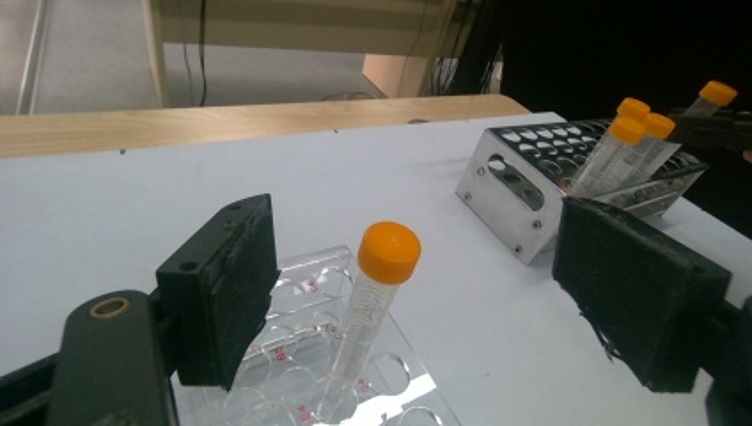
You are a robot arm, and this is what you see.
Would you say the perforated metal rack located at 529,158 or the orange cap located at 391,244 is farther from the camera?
perforated metal rack
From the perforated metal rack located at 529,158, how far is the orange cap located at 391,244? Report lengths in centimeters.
22.3
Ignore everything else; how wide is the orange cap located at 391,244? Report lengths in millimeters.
20
